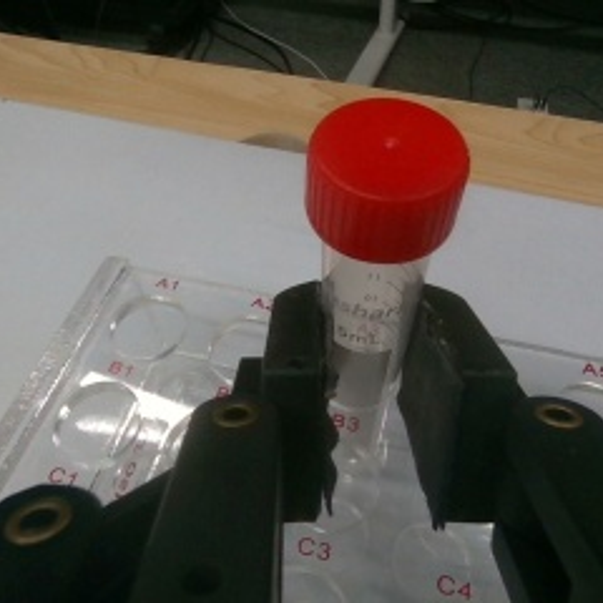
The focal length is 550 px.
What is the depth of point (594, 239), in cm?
22.9
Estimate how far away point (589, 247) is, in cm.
22.6
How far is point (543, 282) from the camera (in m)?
0.22
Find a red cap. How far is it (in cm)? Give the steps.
Position in the image: (388, 146)
Edges: (388, 99), (388, 262)
Size in the image = 262 − 99 = 163 px
Real size ≈ 1.7 cm
Distance = focal length × real size ÷ size in the image = 550 × 1.7 ÷ 163 = 5.7 cm
